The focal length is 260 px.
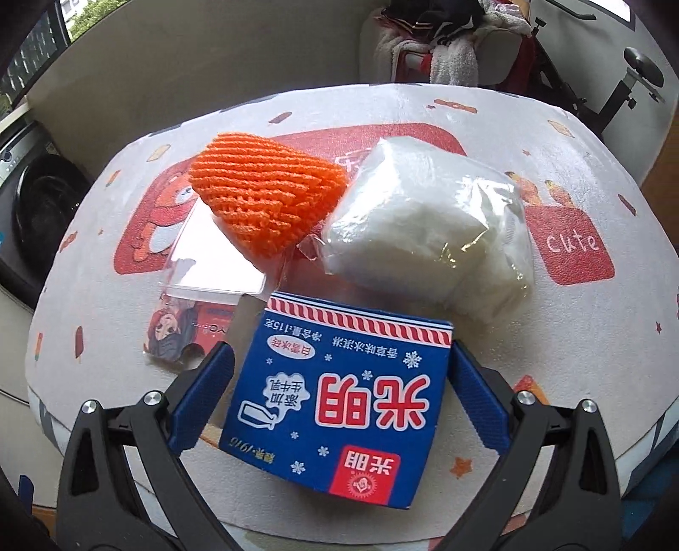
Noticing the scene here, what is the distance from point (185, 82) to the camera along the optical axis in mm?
656

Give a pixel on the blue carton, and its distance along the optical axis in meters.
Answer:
[340, 407], 0.090 meters

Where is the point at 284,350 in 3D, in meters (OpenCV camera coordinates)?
(-0.023, 0.033, 0.103)

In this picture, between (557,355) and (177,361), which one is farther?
(177,361)

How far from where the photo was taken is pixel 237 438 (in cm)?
8.5

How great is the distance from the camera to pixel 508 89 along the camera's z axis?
0.66 m

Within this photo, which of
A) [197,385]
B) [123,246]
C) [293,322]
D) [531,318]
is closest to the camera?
[197,385]

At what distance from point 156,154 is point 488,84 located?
0.98m

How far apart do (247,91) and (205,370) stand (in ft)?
3.61

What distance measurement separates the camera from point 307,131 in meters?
0.27

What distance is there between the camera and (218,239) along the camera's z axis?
18.4 cm

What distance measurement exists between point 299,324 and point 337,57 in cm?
118.0

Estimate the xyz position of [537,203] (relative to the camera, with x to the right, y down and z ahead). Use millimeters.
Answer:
(172, -59, 175)

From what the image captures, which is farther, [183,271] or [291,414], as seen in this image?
[183,271]

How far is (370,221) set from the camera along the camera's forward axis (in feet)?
0.35

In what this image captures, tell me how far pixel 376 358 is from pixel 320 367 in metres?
0.02

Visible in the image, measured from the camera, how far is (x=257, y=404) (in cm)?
9.2

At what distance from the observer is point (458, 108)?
27.1 centimetres
